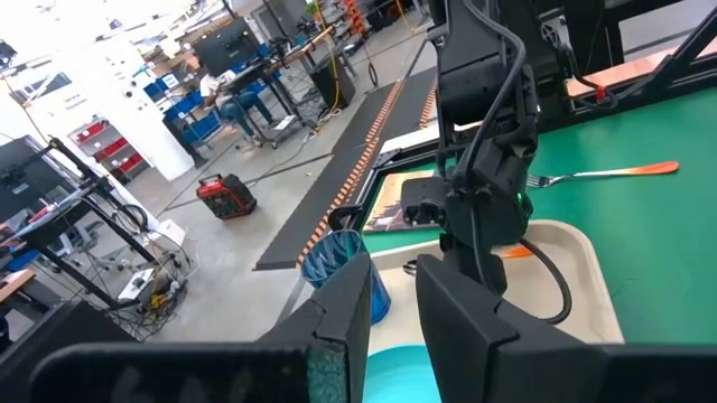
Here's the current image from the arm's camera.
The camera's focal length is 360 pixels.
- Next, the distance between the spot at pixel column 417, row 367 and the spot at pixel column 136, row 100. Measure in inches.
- approx. 243.0 inches
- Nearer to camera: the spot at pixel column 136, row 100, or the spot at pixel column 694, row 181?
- the spot at pixel column 694, row 181
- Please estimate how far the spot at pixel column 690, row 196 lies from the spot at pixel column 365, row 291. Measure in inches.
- approx. 23.6 inches
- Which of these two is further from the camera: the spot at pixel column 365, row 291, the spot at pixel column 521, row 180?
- the spot at pixel column 521, row 180
